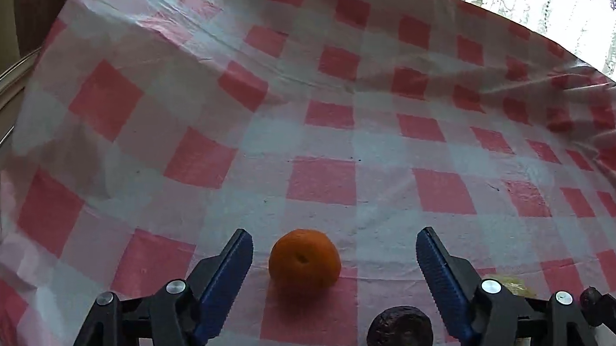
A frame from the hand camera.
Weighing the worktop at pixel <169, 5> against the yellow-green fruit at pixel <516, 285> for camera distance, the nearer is the yellow-green fruit.
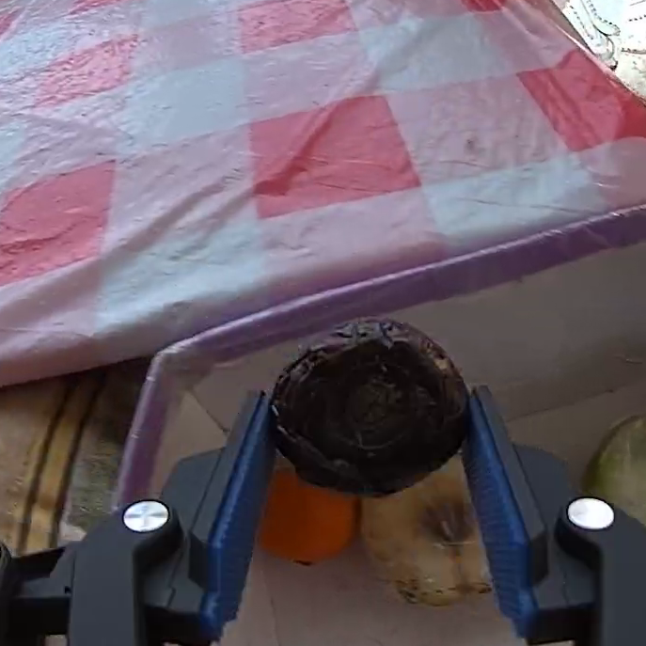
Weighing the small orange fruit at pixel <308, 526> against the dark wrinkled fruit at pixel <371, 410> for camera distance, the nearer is the dark wrinkled fruit.
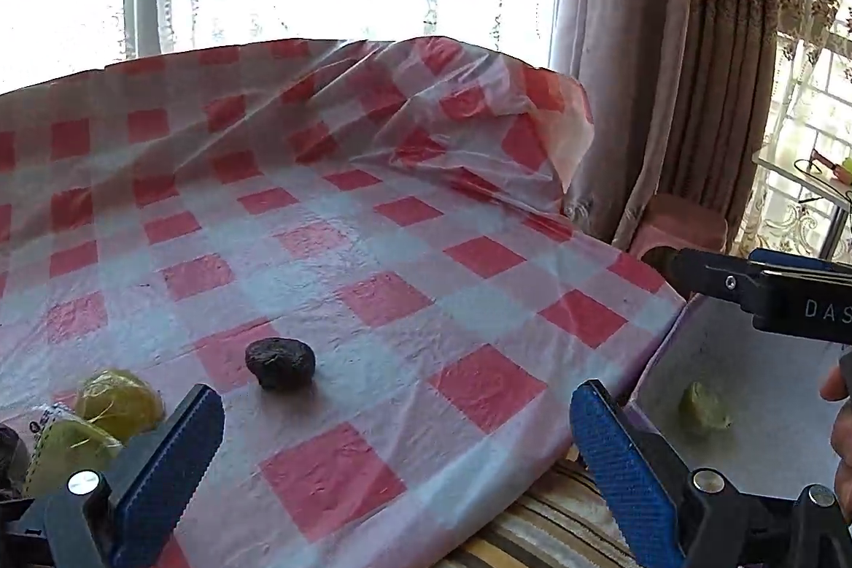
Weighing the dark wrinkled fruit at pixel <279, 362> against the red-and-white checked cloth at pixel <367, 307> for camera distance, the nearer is the dark wrinkled fruit.
